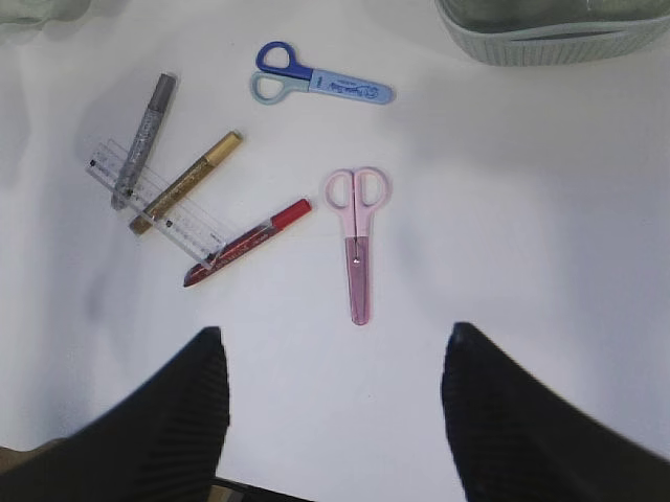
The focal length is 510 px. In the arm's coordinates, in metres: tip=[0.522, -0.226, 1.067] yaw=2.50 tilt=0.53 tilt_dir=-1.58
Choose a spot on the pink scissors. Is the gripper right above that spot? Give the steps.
Pink scissors: pixel (357, 213)
Going straight down, the gripper lands at: (446, 260)
Offset right in the picture ≈ -0.070 m
Offset up in the picture ≈ 0.037 m
Picture right, in the arm's axes = (cos(yaw), sin(yaw)) = (cos(2.50), sin(2.50)) = (-0.801, 0.598)
Picture up, in the arm's axes = (-sin(yaw), cos(yaw)) = (-0.598, -0.801)
Move = offset right * picture right + offset up * picture up = -0.070 * (-0.801, 0.598) + 0.037 * (-0.598, -0.801) = (0.034, -0.071) m
Target = tip + move = (0.522, -0.226) + (0.034, -0.071) = (0.556, -0.297) m
Distance to move = sqrt(0.034^2 + (-0.071)^2) = 0.079 m
Lined up (within 0.02 m)? 0.079 >= 0.02, so no
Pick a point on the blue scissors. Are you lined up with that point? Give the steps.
Blue scissors: pixel (296, 77)
Going straight down, the gripper lands at: (446, 260)
Offset right in the picture ≈ -0.123 m
Offset up in the picture ≈ 0.150 m
Picture right, in the arm's axes = (cos(yaw), sin(yaw)) = (cos(2.50), sin(2.50)) = (-0.801, 0.598)
Picture up, in the arm's axes = (-sin(yaw), cos(yaw)) = (-0.598, -0.801)
Move = offset right * picture right + offset up * picture up = -0.123 * (-0.801, 0.598) + 0.150 * (-0.598, -0.801) = (0.009, -0.194) m
Target = tip + move = (0.522, -0.226) + (0.009, -0.194) = (0.531, -0.420) m
Distance to move = sqrt(0.009^2 + (-0.194)^2) = 0.194 m
Lined up (within 0.02 m)? 0.194 >= 0.02, so no
